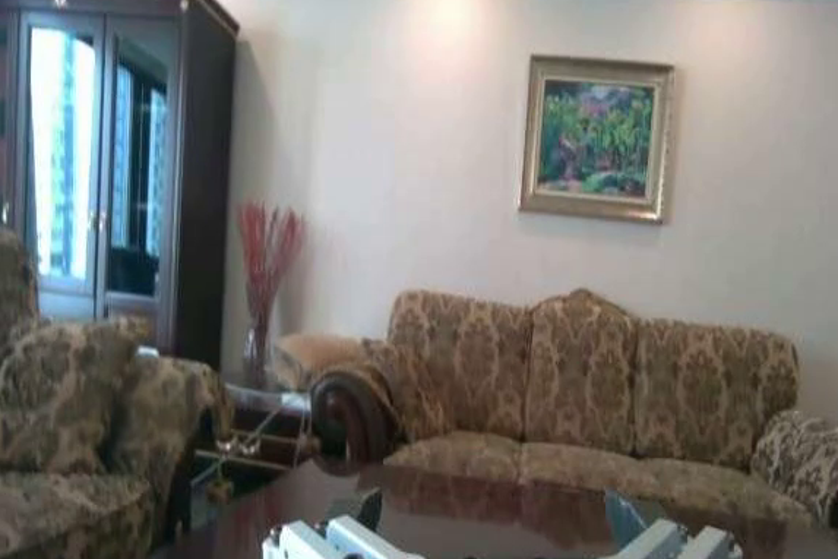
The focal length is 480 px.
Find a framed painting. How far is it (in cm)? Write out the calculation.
Position in the image: (597, 149)
Edges: (527, 133), (668, 144)
Size in the image = sqrt((668 - 527)^2 + (144 - 133)^2) = 141 px
True size ≈ 78.6 cm
Depth = focal length * true size / size in the image = 480 * 78.6 / 141 = 267.6 cm
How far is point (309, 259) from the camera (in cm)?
293.1
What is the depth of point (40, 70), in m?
2.75
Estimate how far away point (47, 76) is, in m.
2.75
